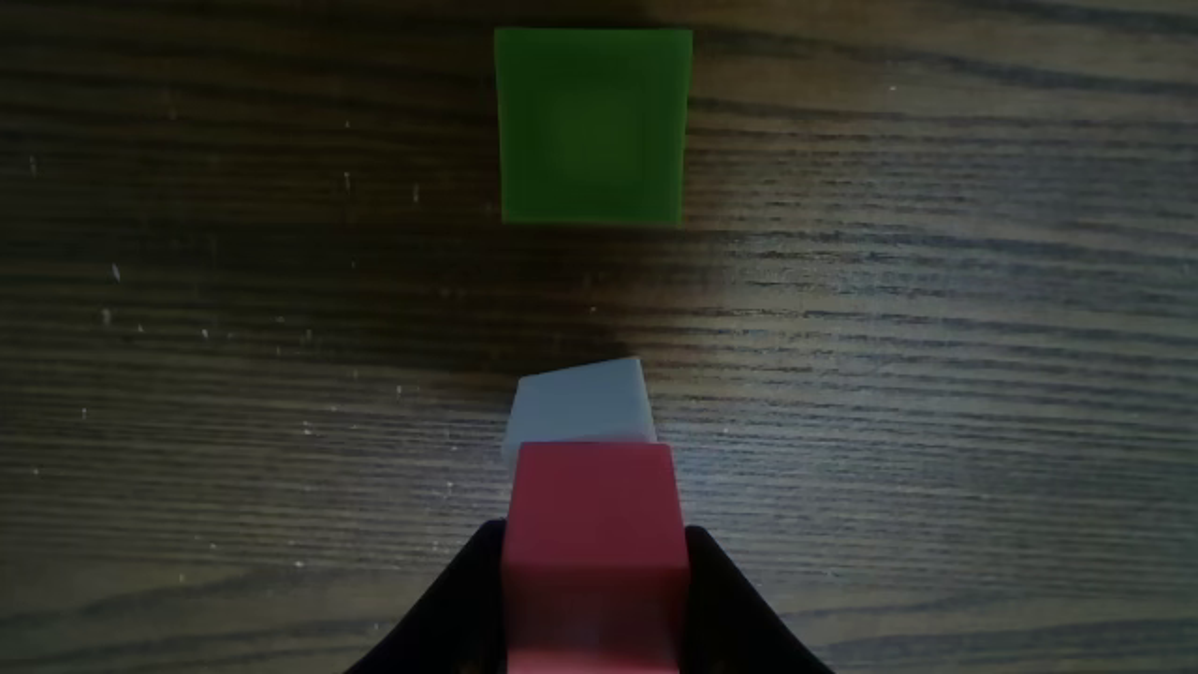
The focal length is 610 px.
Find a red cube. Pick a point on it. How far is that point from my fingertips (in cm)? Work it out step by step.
Where the fingertips would meet: pixel (587, 563), depth ≈ 9.6 cm
Red cube: pixel (596, 568), depth ≈ 7.9 cm
Forward = object depth - fingertip depth = 7.9 - 9.6 = -1.7 cm
Right of the fingertips ≈ 0.1 cm
Down from the fingertips ≈ -0.6 cm
Total distance = √(forward² + right² + down²) = √((-1.7)² + 0.1² + (-0.6)²) = 1.8 cm
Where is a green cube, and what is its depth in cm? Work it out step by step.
Location: (592, 83)
Edge pixels: (501, 125), (684, 127)
Apparent span = √((684 - 501)² + (127 - 125)²) = 183 px
Real span ≈ 2.5 cm
Distance = focal length × real span / apparent span = 610 × 2.5 / 183 = 8.3 cm
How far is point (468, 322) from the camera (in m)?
0.123
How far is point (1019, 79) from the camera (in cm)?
10.2
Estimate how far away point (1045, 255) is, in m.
0.114
